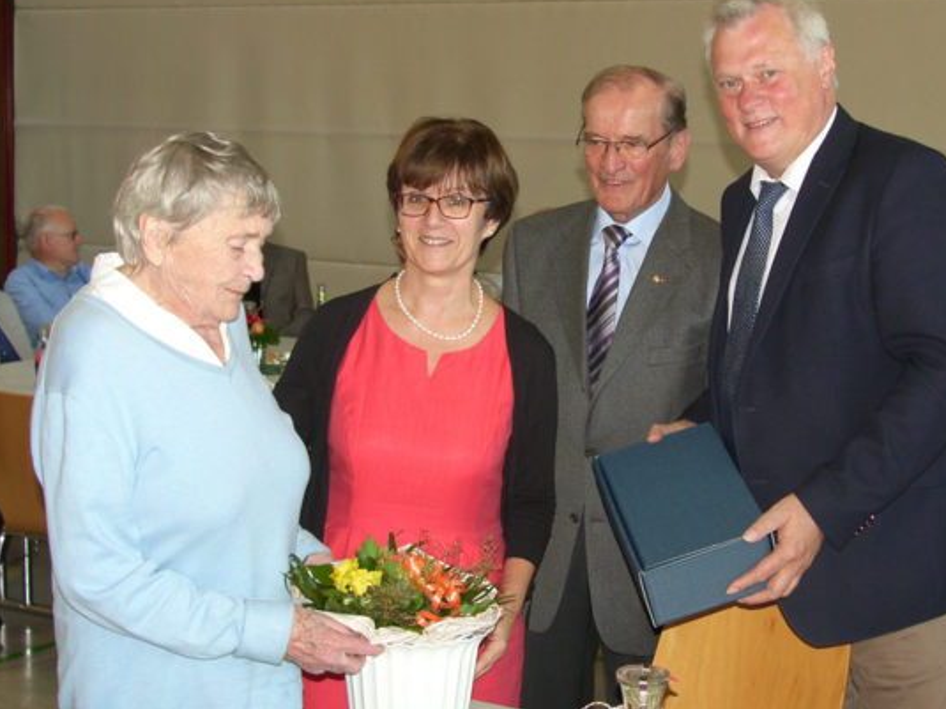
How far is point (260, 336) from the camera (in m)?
6.016
